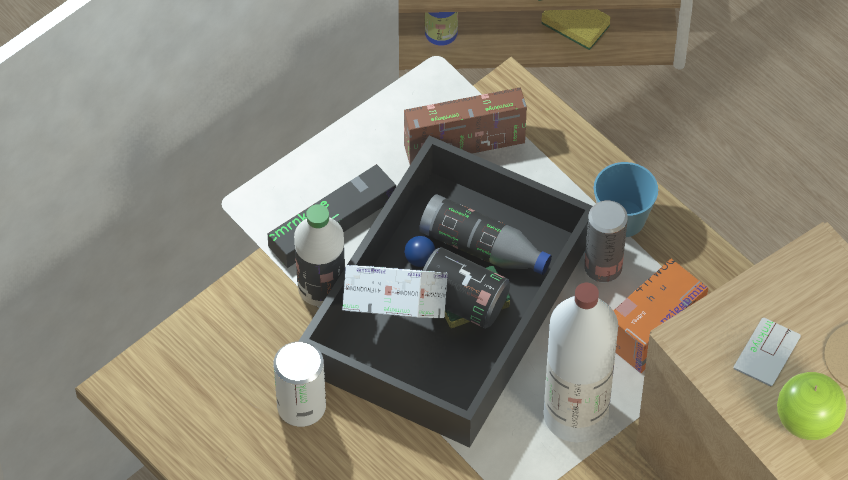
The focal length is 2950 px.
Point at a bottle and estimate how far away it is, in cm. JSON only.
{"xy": [318, 254], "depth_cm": 396.7}
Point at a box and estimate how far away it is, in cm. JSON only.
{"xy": [468, 122], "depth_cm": 414.6}
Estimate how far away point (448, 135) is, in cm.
416.1
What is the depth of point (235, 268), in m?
4.111
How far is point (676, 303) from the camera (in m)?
3.991
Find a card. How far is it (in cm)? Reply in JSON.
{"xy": [767, 351], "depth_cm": 369.2}
